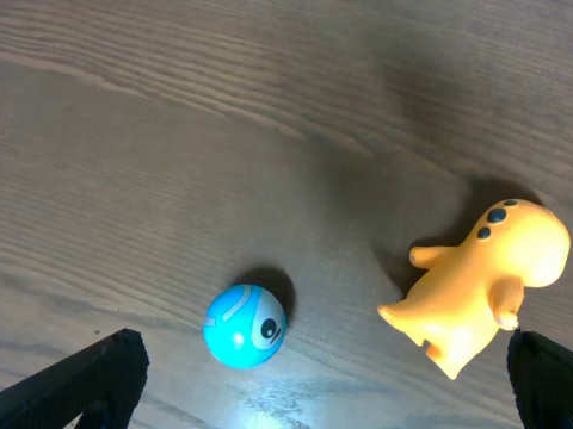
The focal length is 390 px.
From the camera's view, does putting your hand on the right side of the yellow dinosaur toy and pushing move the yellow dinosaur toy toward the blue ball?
yes

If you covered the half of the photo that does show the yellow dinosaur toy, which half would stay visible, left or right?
left

